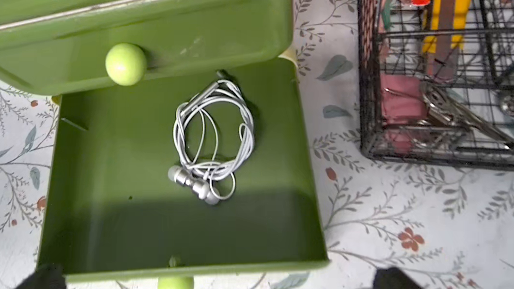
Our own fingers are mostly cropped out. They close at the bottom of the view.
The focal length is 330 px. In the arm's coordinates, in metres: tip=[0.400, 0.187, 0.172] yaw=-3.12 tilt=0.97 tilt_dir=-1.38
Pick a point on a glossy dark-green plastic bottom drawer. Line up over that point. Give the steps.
Glossy dark-green plastic bottom drawer: pixel (124, 221)
Going straight down, the gripper lands at: (276, 282)
Gap right in the picture ~ -0.122 m
Gap up in the picture ~ 0.042 m
Picture right, in the arm's axes = (cos(yaw), sin(yaw)) = (cos(-3.12), sin(-3.12)) = (-1.000, -0.022)
Picture up, in the arm's axes = (-sin(yaw), cos(yaw)) = (0.022, -1.000)
Move = gap right * picture right + gap up * picture up = -0.122 * (-1.000, -0.022) + 0.042 * (0.022, -1.000) = (0.123, -0.039) m
Goal = tip + move = (0.400, 0.187) + (0.123, -0.039) = (0.523, 0.148) m
Length of the move = sqrt(0.123**2 + (-0.039)**2) = 0.129 m
Lined up before the move (within 0.02 m)? 0.129 >= 0.02, so no
